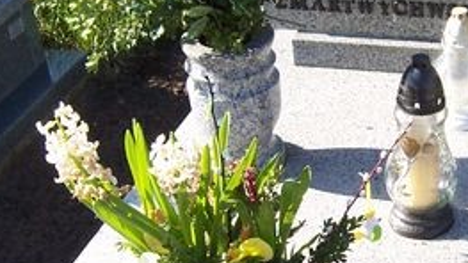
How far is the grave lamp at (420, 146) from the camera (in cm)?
185.1
